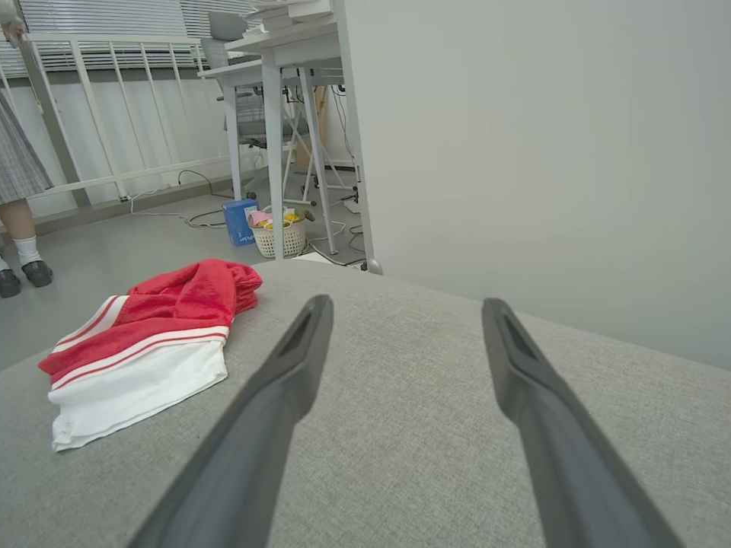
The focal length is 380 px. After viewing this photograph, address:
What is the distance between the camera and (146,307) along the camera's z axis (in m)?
0.403

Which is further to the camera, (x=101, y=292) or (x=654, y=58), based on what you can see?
(x=101, y=292)

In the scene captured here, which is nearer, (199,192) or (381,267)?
(381,267)

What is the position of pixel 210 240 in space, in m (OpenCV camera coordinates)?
(-0.802, -0.176, 2.003)

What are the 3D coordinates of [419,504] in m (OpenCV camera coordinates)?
(0.030, 0.130, 0.208)

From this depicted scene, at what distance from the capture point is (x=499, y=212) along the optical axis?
0.593 meters

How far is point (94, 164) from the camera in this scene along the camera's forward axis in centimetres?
264.0

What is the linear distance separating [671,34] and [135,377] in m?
0.634

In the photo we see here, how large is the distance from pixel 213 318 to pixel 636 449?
0.369m

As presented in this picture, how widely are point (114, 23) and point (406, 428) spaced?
3.283m

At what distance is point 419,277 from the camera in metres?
0.787

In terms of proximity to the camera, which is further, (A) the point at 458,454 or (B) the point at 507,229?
(B) the point at 507,229

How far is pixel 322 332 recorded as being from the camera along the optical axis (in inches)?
3.88

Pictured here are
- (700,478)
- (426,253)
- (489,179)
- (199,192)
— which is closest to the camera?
(700,478)

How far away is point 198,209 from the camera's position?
8.945 ft

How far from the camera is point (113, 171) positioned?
271.5 cm

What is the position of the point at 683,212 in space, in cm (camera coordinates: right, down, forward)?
(37.9, -7.3, 41.3)

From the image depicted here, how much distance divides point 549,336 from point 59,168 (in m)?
3.135

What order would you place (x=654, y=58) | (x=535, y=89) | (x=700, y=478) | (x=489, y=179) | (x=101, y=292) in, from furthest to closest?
1. (x=101, y=292)
2. (x=489, y=179)
3. (x=535, y=89)
4. (x=654, y=58)
5. (x=700, y=478)

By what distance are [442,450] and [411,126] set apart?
0.563 m

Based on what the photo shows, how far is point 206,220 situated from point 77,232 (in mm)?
928

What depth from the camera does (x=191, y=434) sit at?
0.285 metres

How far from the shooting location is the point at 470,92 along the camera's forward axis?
0.556 meters
